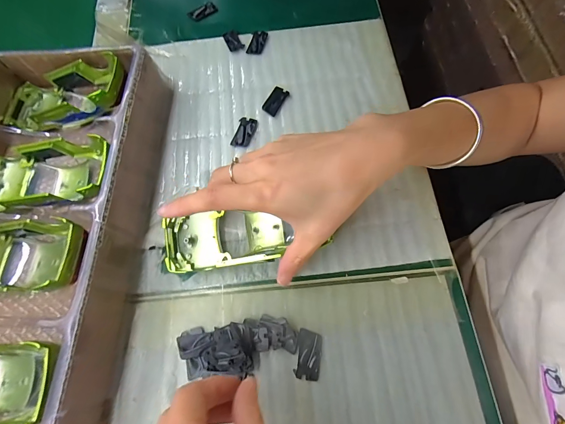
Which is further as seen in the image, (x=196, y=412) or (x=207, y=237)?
(x=207, y=237)

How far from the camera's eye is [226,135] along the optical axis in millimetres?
298

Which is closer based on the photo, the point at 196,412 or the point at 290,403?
the point at 196,412

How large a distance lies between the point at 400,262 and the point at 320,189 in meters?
0.107

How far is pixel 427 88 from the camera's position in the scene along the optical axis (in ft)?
2.745

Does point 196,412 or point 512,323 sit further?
point 512,323

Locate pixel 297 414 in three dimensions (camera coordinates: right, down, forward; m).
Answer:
(0.010, 0.142, 0.217)

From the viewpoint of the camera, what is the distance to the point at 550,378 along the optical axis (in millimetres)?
185

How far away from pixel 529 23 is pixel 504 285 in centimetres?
47.9

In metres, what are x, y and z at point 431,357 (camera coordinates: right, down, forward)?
(0.111, 0.108, 0.227)

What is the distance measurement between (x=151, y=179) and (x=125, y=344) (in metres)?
0.137

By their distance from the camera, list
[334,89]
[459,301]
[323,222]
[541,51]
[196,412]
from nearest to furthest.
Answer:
[196,412], [323,222], [459,301], [334,89], [541,51]

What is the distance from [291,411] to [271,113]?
25.4 centimetres

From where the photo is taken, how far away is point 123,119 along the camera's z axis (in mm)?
255

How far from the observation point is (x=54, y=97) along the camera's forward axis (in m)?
0.309

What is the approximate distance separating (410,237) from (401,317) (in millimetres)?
66

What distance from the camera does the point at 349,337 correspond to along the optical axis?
23.4cm

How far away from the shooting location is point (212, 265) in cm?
24.9

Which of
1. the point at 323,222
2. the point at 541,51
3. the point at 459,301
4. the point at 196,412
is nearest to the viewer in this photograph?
the point at 196,412

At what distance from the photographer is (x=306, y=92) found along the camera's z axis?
0.312 meters

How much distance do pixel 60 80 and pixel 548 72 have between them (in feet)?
2.213

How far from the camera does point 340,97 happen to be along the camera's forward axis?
0.309 meters

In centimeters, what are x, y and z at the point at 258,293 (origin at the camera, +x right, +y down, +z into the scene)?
(-1.9, 6.6, 24.9)
